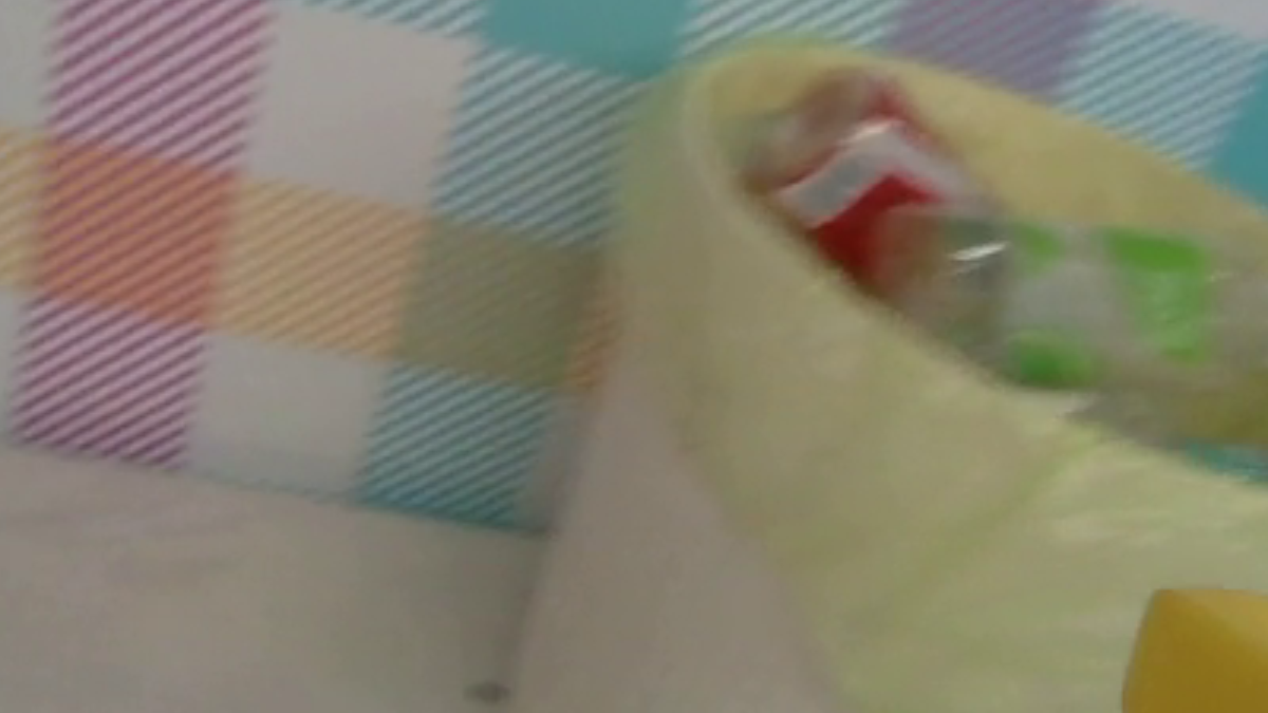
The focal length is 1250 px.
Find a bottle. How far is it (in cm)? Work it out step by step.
Pixel: (1066, 308)
Endpoints: (1089, 387), (1107, 229)
Span in the image = √((1107 - 1089)² + (387 - 229)²) = 159 px
Actual span ≈ 5.4 cm
Distance from the camera = focal length × actual span / span in the image = 1250 × 5.4 / 159 = 42.5 cm
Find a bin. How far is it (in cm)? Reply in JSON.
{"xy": [847, 578], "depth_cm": 33.4}
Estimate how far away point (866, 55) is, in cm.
51.1
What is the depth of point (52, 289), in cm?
58.9
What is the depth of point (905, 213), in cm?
44.4
